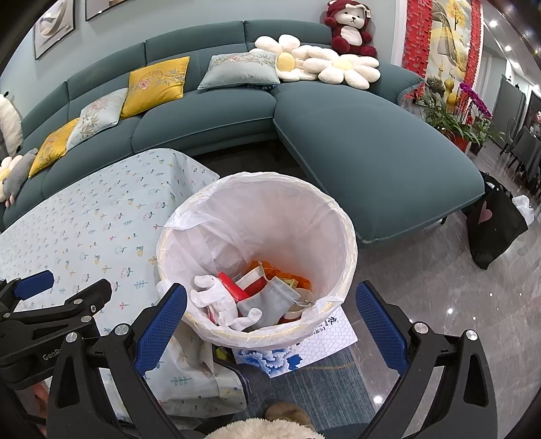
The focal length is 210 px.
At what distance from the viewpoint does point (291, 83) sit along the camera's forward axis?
0.979m

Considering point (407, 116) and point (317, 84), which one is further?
point (317, 84)

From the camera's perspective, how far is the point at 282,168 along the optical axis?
1116 millimetres

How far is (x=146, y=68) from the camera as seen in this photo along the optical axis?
33.03 inches

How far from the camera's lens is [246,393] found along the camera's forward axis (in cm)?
21.8

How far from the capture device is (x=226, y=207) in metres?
0.339

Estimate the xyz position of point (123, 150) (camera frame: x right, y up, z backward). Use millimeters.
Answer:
(-681, 354, -737)

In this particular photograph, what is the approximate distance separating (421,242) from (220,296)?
0.915m

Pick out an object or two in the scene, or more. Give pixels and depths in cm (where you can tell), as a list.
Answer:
- thin translucent plastic bag (342, 216): 26.7 cm
- collected trash (253, 290): 36.8 cm
- pink heart (486, 215)
- long teal sofa (355, 134): 55.8 cm

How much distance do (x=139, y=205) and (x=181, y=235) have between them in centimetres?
14.2

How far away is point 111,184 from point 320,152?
56.6 cm

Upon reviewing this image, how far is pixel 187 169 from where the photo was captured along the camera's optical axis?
0.506 meters

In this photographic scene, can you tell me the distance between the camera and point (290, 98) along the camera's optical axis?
81.1 centimetres

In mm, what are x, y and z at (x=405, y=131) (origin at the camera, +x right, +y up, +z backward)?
(491, 354, -599)

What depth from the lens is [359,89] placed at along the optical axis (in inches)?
38.15

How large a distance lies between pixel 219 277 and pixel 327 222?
0.196 m

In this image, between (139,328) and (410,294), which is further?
(410,294)

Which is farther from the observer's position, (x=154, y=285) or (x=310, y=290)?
(x=310, y=290)
